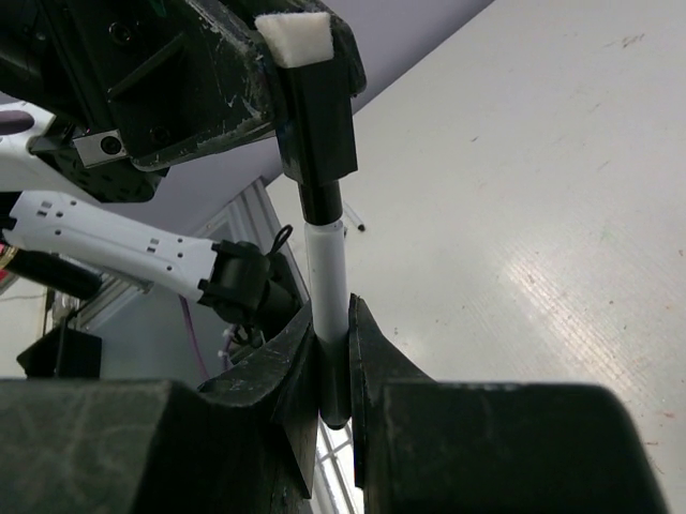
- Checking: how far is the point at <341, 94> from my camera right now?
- 8.1 centimeters
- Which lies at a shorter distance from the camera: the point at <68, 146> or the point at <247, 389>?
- The point at <247, 389>
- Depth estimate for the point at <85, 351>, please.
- 74.9 centimeters
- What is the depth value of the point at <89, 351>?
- 75.9 centimeters
